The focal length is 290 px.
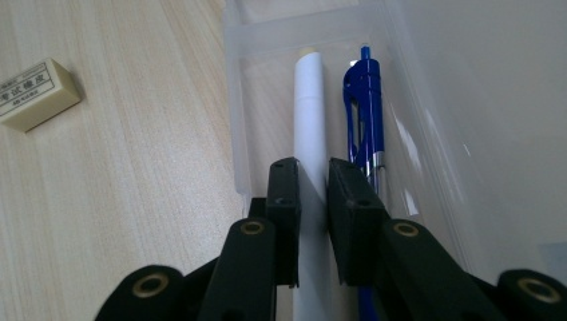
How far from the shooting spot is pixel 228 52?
0.149m

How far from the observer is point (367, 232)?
7.0cm

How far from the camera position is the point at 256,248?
61 mm

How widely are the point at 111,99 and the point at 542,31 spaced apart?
8.34 inches

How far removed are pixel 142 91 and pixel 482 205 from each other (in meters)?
0.162

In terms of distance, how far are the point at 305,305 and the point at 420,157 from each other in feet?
0.261

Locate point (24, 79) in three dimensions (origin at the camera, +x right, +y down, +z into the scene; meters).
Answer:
(-0.124, -0.039, 0.138)

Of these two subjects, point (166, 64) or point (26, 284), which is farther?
point (166, 64)

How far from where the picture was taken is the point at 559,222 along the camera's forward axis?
0.111 metres

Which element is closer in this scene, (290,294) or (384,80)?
(290,294)

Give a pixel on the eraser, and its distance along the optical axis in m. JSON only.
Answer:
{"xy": [36, 92], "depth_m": 0.135}

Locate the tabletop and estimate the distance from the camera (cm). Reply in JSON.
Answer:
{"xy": [133, 201], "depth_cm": 12.8}

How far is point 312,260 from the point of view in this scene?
0.278ft

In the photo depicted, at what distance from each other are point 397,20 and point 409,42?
0.042 feet

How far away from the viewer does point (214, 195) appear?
0.412 ft

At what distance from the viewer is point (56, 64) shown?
143 millimetres

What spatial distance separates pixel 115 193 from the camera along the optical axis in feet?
0.426

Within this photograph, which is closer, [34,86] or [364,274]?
[364,274]

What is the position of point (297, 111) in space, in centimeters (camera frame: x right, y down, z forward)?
(0.6, -1.9, 11.3)
